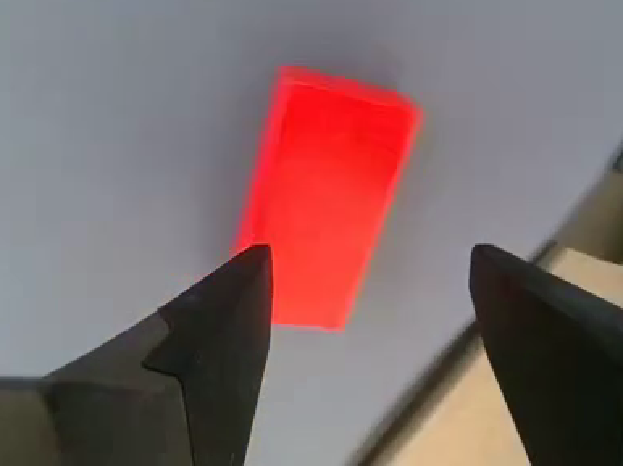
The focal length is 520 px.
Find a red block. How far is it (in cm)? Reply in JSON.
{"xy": [328, 192], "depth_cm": 11.4}
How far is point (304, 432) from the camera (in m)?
0.168
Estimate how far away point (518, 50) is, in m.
0.127
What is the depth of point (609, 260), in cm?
16.0
